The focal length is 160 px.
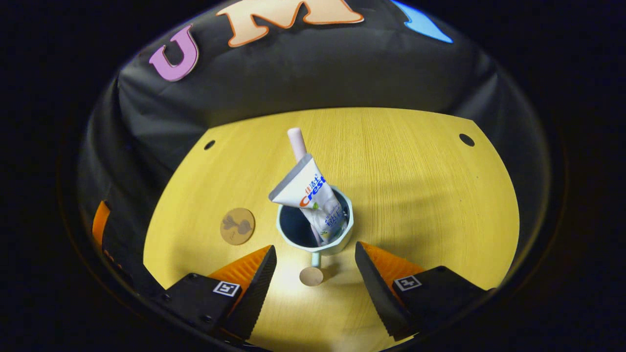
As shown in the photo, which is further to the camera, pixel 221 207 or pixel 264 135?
pixel 264 135

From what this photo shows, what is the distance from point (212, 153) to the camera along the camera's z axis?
1.494 ft

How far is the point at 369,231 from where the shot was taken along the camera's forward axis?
0.213 m

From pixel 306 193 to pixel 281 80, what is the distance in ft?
1.389

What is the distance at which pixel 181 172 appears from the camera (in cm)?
44.4

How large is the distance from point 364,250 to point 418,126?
40.6 cm

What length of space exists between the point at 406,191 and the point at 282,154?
0.280 metres

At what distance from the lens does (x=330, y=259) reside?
200 mm

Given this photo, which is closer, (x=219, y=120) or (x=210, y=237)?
(x=210, y=237)

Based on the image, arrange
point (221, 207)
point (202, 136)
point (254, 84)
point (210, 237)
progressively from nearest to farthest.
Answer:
point (210, 237)
point (221, 207)
point (254, 84)
point (202, 136)

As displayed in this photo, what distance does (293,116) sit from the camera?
477 mm

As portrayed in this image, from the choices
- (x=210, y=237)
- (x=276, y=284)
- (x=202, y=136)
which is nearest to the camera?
(x=276, y=284)

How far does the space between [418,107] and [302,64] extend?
0.387m

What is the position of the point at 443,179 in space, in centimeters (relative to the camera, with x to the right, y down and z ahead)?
(25.7, -0.2, 23.2)

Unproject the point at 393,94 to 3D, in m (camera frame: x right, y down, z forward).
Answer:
(0.241, -0.292, 0.358)

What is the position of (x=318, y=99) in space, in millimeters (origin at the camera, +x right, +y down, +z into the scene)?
(16, -277, 421)

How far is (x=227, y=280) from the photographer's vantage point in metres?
0.071

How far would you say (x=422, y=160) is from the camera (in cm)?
27.0

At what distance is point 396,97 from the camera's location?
14.37 inches

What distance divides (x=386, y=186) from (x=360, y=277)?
17.4 cm

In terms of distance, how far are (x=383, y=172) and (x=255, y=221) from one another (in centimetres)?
25.8

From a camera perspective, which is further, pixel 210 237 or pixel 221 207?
pixel 221 207

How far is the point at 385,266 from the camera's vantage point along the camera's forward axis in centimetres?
9.0
